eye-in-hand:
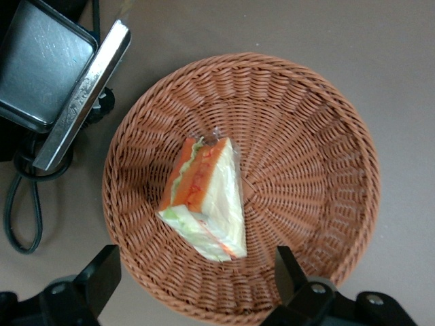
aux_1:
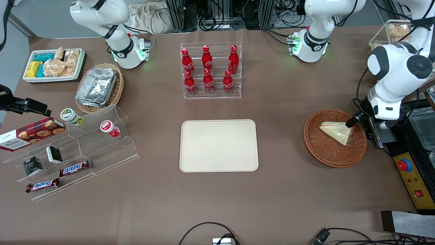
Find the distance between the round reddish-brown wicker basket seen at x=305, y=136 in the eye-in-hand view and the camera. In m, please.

0.310

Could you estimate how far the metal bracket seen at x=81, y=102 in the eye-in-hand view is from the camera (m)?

0.238

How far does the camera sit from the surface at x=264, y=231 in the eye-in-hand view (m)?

0.320

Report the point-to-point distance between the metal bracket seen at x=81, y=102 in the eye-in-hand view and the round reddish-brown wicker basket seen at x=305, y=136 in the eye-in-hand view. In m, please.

0.239

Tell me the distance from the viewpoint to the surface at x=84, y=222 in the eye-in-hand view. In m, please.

0.332

